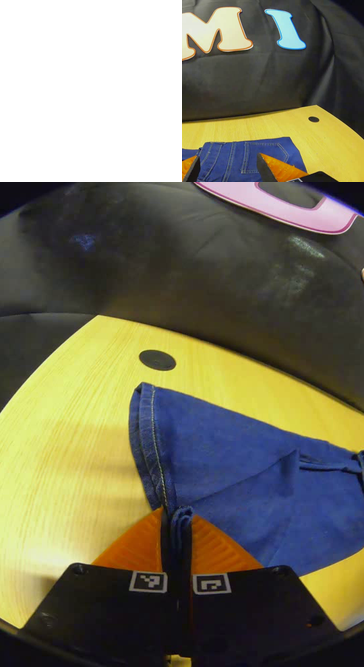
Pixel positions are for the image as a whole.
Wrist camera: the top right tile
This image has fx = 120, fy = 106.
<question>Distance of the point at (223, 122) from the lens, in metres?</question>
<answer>0.490 metres</answer>
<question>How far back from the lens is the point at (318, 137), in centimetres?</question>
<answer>40.2 centimetres</answer>
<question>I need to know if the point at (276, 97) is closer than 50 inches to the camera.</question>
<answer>yes</answer>
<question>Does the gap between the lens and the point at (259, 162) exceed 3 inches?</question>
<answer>yes</answer>
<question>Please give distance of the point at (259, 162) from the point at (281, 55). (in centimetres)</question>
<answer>52.6 centimetres</answer>
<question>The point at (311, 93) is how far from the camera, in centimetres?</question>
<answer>69.8 centimetres</answer>
